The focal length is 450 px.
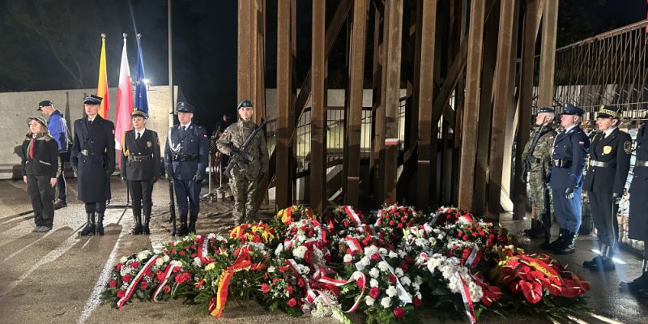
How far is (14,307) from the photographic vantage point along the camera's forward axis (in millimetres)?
3730

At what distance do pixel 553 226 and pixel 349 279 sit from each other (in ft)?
14.7

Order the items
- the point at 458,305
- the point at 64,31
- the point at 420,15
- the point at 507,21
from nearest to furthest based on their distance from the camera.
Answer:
the point at 458,305, the point at 507,21, the point at 420,15, the point at 64,31

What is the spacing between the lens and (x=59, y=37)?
26078 mm

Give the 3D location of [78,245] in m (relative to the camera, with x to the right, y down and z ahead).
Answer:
(-3.00, 1.02, 5.53)

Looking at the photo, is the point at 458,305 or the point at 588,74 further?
the point at 588,74

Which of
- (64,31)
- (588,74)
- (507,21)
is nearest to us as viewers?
(507,21)

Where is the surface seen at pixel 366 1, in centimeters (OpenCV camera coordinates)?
(56, -213, 599)

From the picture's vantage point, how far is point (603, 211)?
500cm

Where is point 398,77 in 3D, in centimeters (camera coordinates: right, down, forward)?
(98, -112, 601)

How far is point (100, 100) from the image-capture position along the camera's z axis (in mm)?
6043

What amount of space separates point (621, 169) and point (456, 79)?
2.68m

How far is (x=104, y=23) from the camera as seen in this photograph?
27953mm

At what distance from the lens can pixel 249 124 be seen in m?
6.07

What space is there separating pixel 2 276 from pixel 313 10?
4.53 metres

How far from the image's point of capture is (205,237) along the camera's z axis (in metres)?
4.52

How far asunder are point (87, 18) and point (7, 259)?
26.1m

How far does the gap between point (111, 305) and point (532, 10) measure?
6399mm

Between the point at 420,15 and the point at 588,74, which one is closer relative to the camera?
the point at 420,15

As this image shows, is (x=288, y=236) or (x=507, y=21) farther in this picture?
(x=507, y=21)

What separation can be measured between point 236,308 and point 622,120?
20.2 feet

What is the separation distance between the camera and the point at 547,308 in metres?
3.68

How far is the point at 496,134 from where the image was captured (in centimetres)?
604
